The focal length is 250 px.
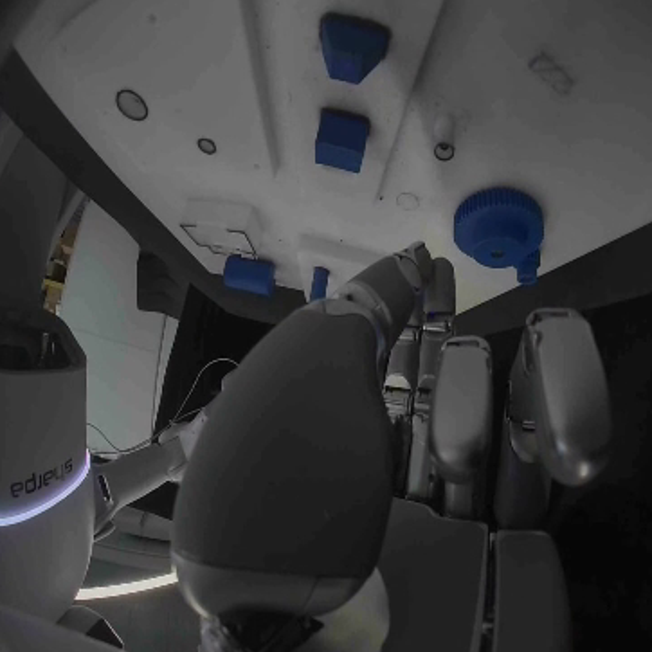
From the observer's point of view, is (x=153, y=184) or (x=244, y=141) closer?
(x=244, y=141)

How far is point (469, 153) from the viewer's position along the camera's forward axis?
98mm

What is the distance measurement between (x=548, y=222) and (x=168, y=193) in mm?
291

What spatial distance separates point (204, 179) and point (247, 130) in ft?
0.247

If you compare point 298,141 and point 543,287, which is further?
point 543,287

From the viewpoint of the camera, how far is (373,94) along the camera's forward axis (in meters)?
0.082

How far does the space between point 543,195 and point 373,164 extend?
0.317ft

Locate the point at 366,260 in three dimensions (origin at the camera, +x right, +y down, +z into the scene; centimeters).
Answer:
(3.5, -4.7, 21.3)

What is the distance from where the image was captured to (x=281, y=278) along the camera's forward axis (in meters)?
0.335

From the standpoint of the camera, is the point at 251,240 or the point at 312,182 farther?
the point at 251,240

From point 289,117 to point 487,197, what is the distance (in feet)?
0.368

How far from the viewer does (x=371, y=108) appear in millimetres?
88

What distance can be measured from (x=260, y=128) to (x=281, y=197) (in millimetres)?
65

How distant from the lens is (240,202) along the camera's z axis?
0.187m

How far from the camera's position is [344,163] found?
0.099 metres

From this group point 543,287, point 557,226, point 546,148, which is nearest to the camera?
point 546,148

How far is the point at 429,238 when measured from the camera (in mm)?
170

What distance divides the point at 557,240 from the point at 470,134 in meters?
0.093

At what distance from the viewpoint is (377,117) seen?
0.091m

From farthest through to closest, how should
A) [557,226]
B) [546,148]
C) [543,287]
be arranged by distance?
[543,287], [557,226], [546,148]

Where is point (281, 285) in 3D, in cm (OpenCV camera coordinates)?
(-6.7, -4.9, 36.5)

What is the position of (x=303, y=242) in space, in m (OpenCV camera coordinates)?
(-0.021, -0.061, 0.217)

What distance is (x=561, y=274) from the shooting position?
5.38 inches
